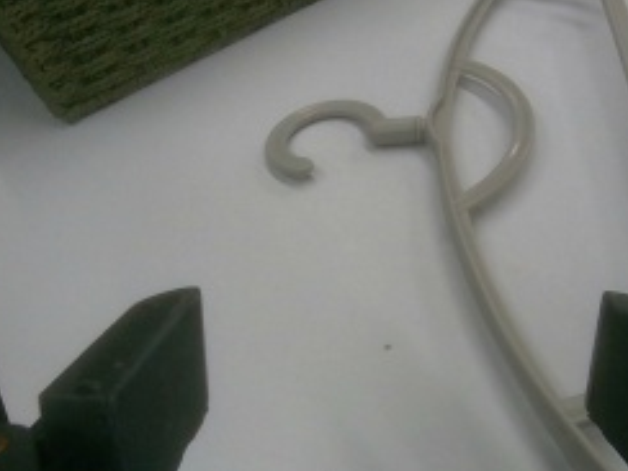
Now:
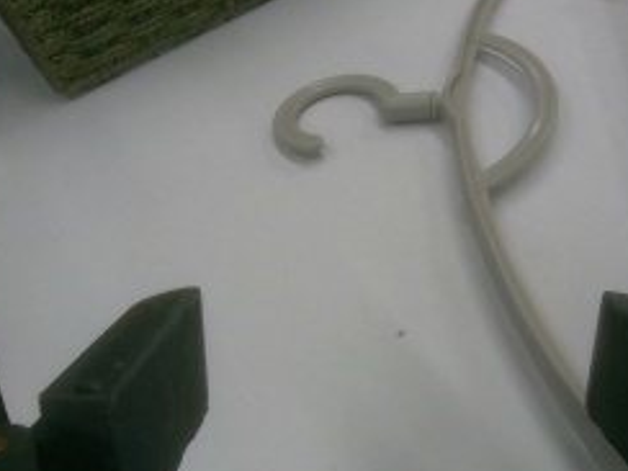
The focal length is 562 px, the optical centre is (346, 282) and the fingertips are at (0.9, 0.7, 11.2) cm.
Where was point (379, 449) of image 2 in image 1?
[369, 455]
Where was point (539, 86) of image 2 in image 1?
[517, 110]
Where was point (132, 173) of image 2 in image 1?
[129, 194]
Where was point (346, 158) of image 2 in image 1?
[335, 180]
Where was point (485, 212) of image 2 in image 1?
[466, 231]
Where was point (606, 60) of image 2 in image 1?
[579, 86]
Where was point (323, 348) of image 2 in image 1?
[314, 360]
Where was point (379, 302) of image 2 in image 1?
[367, 317]
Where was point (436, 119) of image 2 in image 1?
[420, 143]
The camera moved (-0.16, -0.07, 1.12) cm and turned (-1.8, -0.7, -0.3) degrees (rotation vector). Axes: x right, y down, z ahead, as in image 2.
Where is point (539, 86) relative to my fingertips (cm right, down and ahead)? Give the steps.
In image 1: (517, 110)
Lens distortion: small, but the point shifts too little to triangulate reliably
Estimated depth ~ 26.7 cm
Right of the camera = (x - centre x) * depth / focal length = (539 - 346) * 26.7 / 562 = 9.2 cm
Down from the camera = (y - centre y) * depth / focal length = (86 - 282) * 26.7 / 562 = -9.3 cm
Offset = (right, down, depth) - fingertips = (9.2, -9.3, 26.7) - (0.9, 0.7, 11.2) = (8.3, -10.0, 15.5) cm
Between the fingers? no
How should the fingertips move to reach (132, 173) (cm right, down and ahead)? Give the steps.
In image 1: (129, 194)
Lens distortion: small
Without the rotation = (129, 194) rotated by (1.8, 0.7, 0.3) degrees = (136, 175)
Shift in x = 136 - 132 = 4 px, too small to triangulate
Estimated depth ~ 27.9 cm
Right of the camera = (x - centre x) * depth / focal length = (132 - 346) * 27.9 / 562 = -10.6 cm
Down from the camera = (y - centre y) * depth / focal length = (173 - 282) * 27.9 / 562 = -5.4 cm
Offset = (right, down, depth) - fingertips = (-10.6, -5.4, 27.9) - (0.9, 0.7, 11.2) = (-11.5, -6.1, 16.7) cm
Between the fingers? no
